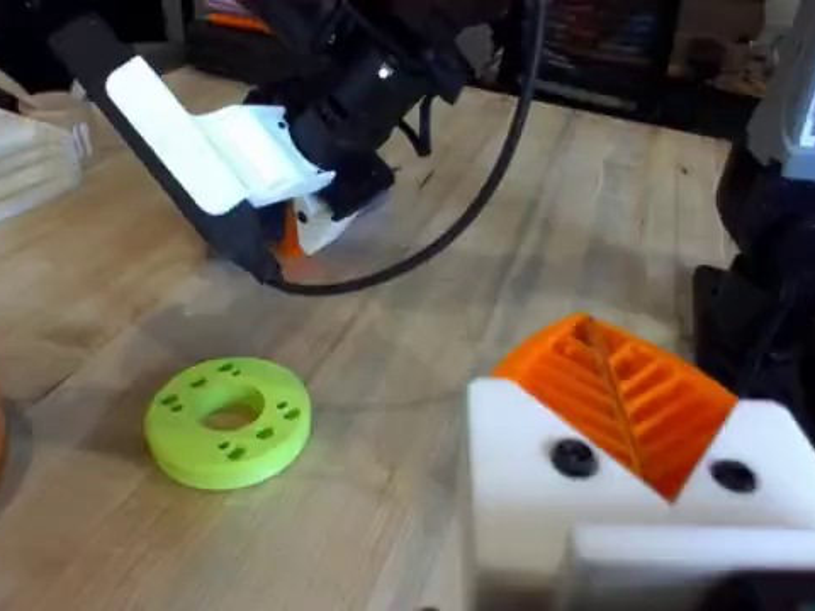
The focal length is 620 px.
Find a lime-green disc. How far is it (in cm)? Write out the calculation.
Pixel: (214, 459)
Edges: (145, 424), (309, 424)
Size in the image = 309 - 145 = 164 px
True size ~ 8.7 cm
Distance from the camera = focal length * true size / size in the image = 620 * 8.7 / 164 = 32.9 cm
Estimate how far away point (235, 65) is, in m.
0.83
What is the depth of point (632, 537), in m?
0.08
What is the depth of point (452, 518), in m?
0.33
